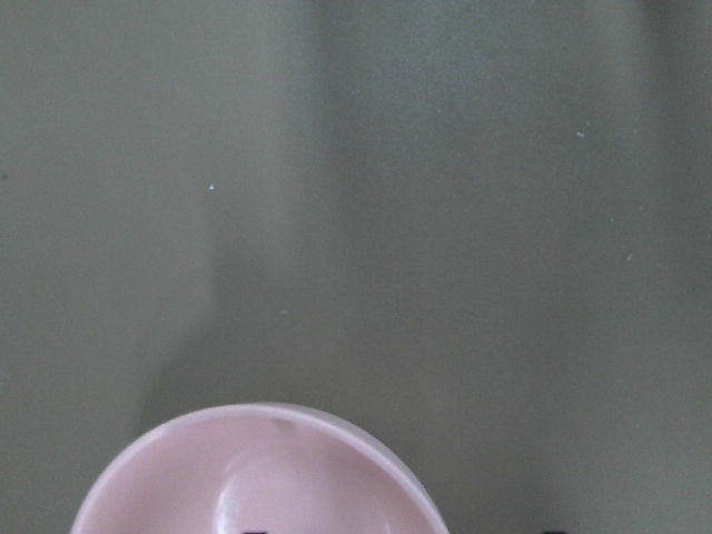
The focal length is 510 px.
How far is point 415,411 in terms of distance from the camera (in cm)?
20.6

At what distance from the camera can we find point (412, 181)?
207 millimetres

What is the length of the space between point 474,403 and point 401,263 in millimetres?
62

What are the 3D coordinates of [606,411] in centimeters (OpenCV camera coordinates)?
(9.4, 5.5, 19.4)

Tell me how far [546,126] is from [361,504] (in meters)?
0.163

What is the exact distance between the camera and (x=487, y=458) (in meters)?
0.201

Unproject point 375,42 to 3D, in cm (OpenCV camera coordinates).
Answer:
(0.7, -9.1, 21.0)

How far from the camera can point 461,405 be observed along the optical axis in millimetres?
203

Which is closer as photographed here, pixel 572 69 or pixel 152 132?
pixel 572 69

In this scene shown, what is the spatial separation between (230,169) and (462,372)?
0.128 meters

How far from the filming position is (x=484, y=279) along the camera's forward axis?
7.95 inches

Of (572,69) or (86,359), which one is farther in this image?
(86,359)

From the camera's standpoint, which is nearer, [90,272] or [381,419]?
[381,419]

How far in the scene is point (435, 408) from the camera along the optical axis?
0.205 m

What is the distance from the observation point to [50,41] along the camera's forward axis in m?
0.237

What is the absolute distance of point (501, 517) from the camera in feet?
0.655

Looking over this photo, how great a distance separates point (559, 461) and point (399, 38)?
178 mm

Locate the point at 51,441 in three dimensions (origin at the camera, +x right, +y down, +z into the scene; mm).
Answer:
(-139, 80, 234)

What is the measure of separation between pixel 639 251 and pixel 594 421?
0.216 ft

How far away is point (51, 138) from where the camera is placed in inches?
9.28

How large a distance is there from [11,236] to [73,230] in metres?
0.033
